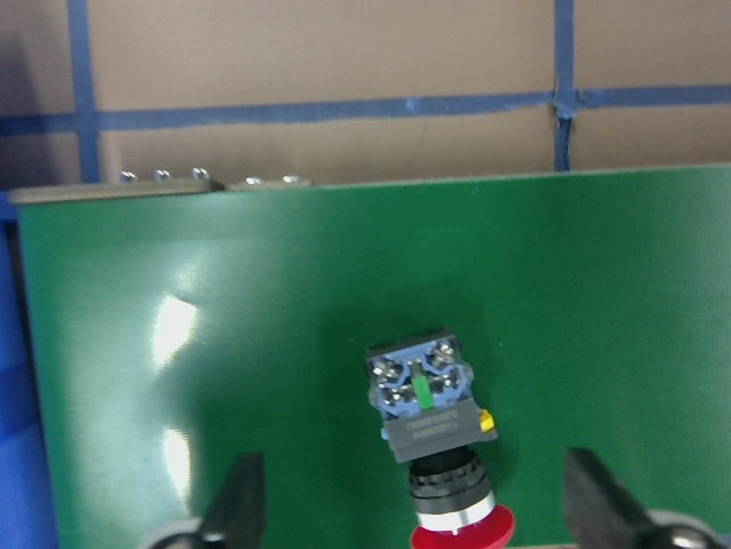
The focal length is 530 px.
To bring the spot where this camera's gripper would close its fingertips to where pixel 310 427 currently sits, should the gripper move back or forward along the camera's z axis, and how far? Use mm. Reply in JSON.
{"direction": "forward", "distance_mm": 51}

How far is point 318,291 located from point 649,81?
0.207 meters

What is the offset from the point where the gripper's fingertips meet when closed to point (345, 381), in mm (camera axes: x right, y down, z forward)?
(-22, -16, 51)

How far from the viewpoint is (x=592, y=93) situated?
0.274 metres

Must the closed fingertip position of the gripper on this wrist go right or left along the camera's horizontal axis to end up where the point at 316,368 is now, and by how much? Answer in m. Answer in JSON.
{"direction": "left", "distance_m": 0.033}

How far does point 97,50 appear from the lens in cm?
26.9

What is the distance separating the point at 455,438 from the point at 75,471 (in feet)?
0.498

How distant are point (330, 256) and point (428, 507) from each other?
10.5cm

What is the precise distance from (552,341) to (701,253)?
0.227 feet

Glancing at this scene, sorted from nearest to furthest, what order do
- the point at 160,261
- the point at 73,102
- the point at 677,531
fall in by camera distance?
the point at 677,531 < the point at 160,261 < the point at 73,102

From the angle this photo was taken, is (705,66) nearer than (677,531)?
No

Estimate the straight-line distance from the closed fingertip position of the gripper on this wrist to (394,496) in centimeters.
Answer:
6.1

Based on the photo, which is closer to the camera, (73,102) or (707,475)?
(707,475)

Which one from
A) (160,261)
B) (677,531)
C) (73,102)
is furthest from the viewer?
(73,102)

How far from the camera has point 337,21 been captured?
10.63 inches

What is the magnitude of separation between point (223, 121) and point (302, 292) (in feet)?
0.385

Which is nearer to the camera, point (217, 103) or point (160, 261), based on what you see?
point (160, 261)

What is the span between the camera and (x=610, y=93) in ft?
0.900

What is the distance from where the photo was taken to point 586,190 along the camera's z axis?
209mm

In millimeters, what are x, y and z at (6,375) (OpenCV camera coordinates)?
(-176, 48, 257)

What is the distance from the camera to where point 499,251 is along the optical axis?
21.0cm

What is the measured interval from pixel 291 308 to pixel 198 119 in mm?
126

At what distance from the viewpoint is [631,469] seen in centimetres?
21.4

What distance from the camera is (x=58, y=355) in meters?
0.209

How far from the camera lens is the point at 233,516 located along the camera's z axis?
0.115m

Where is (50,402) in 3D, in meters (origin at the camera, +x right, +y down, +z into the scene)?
(-0.127, 0.050, 0.211)

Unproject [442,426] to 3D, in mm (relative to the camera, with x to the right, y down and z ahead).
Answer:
(29, 58, 206)
